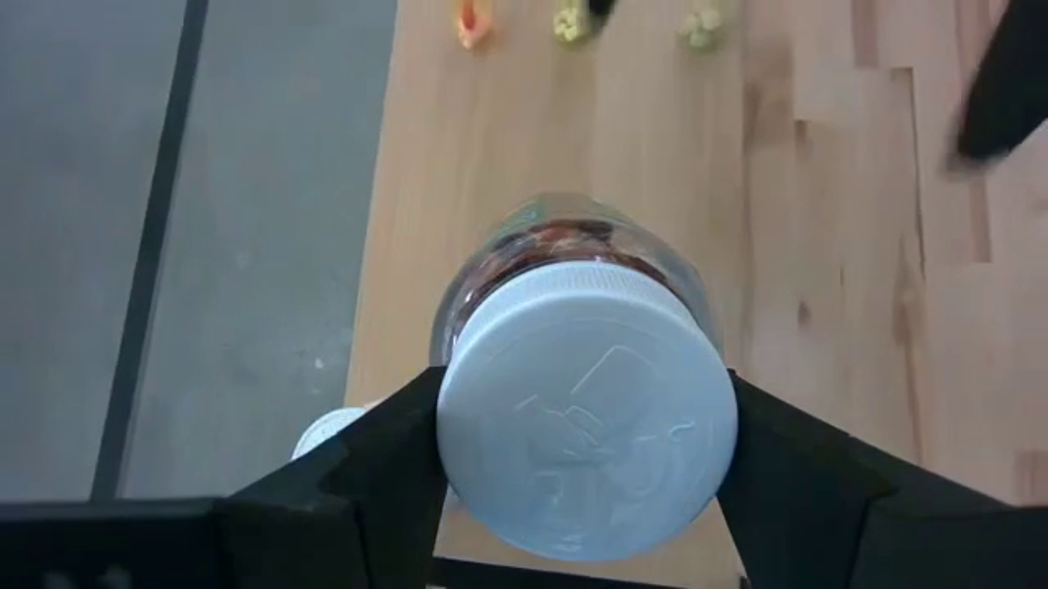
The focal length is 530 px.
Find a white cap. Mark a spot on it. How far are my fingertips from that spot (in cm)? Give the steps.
Where the fingertips would meet: pixel (577, 391), depth ≈ 11.0 cm
White cap: pixel (587, 419), depth ≈ 8.2 cm
Ahead = object depth − fingertip depth = 8.2 − 11.0 = -2.8 cm
Right of the fingertips ≈ -0.1 cm
Down from the fingertips ≈ 0.0 cm
Distance = √(ahead² + right² + down²) = √((-2.8)² + (-0.1)² + 0.0²) = 2.8 cm
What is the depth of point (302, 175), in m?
1.410
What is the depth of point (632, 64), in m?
0.285
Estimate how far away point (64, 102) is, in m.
1.578
